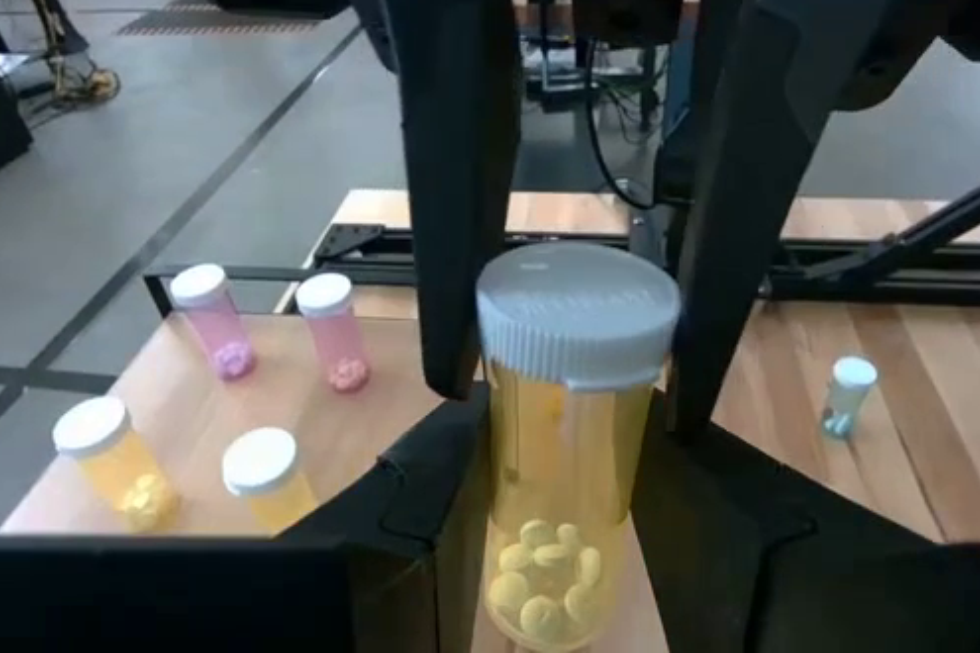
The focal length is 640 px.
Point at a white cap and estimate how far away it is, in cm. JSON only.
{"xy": [577, 303], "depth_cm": 8.5}
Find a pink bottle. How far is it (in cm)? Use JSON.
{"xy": [198, 285], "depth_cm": 32.0}
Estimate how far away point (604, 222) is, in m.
0.692
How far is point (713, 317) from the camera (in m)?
0.085
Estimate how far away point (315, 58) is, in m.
3.467
